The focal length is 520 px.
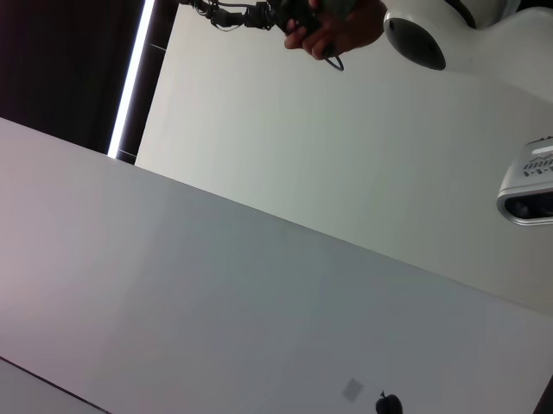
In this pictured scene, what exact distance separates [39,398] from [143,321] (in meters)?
0.20

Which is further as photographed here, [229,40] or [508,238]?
[229,40]

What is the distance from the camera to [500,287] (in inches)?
84.04

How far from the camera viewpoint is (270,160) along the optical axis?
242.2 cm

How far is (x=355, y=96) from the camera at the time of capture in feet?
7.67

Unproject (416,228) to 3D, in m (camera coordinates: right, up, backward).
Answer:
(0.617, -0.082, -2.229)

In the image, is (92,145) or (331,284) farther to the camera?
(92,145)

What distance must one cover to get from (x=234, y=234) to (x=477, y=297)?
0.37 metres

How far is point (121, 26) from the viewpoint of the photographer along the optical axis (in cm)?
325.1

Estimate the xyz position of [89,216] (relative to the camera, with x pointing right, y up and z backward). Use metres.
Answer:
(-0.308, -0.012, -0.900)

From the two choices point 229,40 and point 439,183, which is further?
point 229,40

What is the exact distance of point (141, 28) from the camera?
3.31 metres

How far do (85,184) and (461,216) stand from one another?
66.57 inches

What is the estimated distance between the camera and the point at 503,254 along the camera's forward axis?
2.14 m

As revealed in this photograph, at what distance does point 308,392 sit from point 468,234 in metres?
1.60

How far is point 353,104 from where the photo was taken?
2335 millimetres

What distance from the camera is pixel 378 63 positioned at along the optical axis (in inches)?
91.23

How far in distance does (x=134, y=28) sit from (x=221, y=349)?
2950 mm

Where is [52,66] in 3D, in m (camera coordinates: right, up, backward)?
(-1.257, 0.825, -3.060)

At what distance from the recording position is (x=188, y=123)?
2581mm

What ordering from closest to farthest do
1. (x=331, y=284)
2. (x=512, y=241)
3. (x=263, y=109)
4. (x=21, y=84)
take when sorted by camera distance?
(x=331, y=284) < (x=512, y=241) < (x=263, y=109) < (x=21, y=84)

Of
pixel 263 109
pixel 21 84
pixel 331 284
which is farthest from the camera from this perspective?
pixel 21 84

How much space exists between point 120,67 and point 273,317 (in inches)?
115.90
